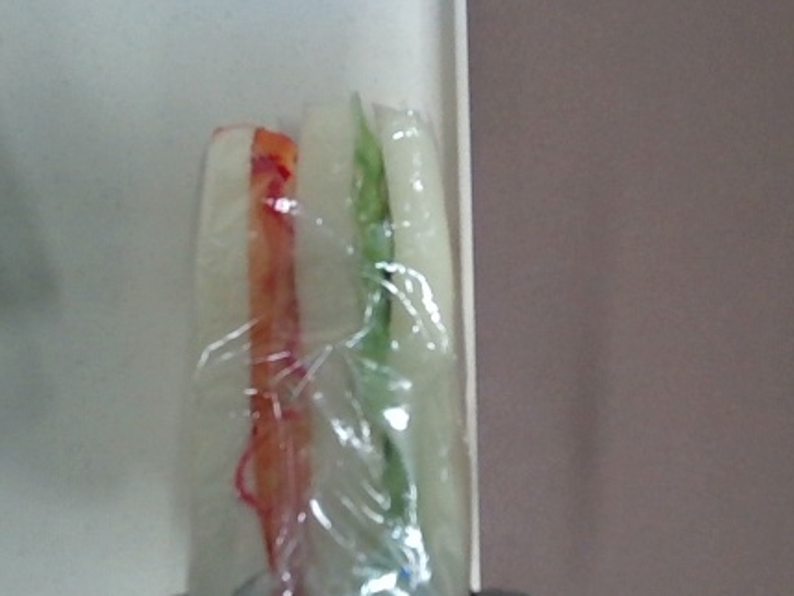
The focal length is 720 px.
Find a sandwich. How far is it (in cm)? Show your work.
Position in the image: (326, 456)
Opposite edges: (187, 423), (461, 423)
Span in pixels = 461 - 187 = 274 px
Real span: about 4.8 cm
Depth = focal length * real span / span in pixels = 720 * 4.8 / 274 = 12.6 cm
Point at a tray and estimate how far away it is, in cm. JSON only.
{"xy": [30, 123], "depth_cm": 17.7}
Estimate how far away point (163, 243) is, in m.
0.184
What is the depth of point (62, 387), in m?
0.180
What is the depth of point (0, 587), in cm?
17.8
